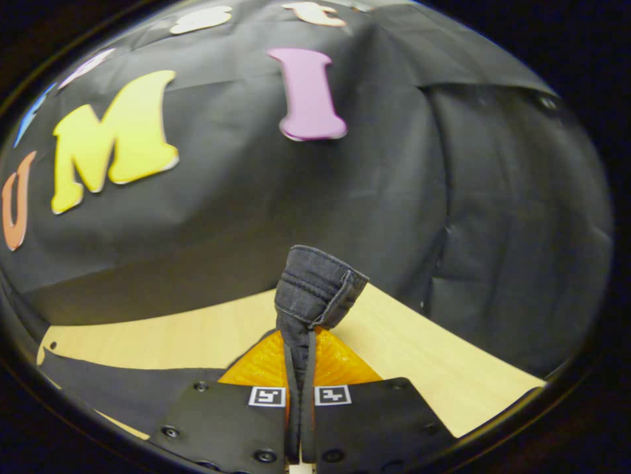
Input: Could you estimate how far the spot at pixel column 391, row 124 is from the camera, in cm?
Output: Approximately 45.7 cm.
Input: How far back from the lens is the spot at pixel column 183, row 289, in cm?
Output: Approximately 44.3 cm.
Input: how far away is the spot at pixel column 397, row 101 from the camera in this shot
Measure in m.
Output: Approximately 0.430 m.
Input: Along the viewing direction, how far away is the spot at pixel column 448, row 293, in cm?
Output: Approximately 62.9 cm.
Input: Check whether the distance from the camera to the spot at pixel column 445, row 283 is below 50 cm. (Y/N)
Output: N.
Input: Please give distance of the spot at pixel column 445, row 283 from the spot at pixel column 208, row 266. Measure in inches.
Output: Approximately 29.7 in.
